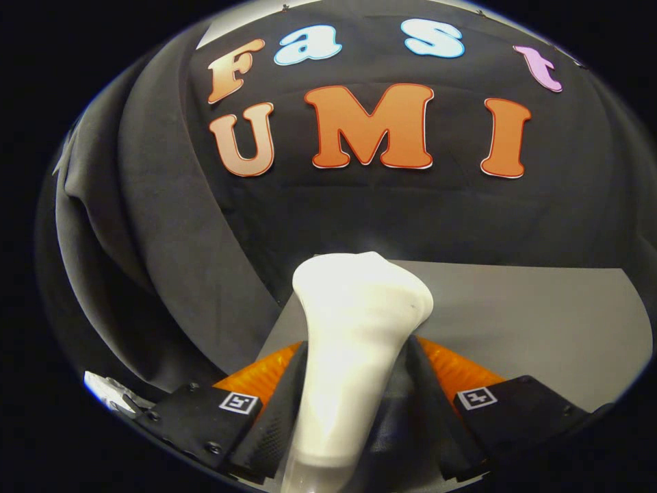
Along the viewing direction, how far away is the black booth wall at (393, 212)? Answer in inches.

Close to 30.4 in.

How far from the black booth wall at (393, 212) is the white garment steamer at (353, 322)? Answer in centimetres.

Around 70.2 cm.

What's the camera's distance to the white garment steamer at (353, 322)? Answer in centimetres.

I'd estimate 13.6 cm.

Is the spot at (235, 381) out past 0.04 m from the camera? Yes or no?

Yes.

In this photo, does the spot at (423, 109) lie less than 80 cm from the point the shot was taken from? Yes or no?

Yes.

